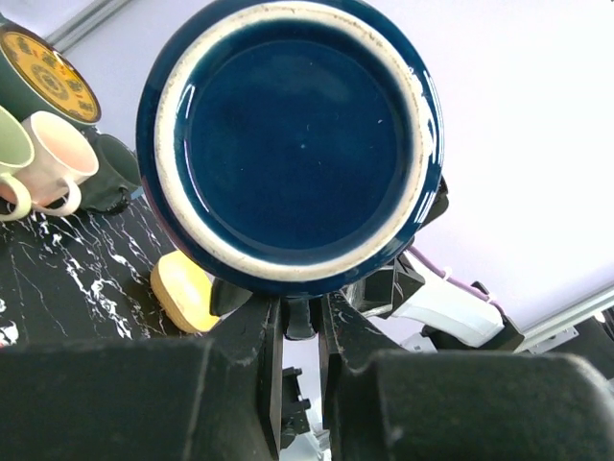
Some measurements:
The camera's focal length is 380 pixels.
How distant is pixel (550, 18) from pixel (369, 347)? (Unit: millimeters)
~842 mm

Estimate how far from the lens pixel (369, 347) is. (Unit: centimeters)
~7.8 cm

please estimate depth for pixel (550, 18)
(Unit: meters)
~0.673 m

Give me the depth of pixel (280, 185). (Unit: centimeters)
~10.2 cm

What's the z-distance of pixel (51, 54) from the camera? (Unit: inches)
~22.1 in

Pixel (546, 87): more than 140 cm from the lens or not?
no

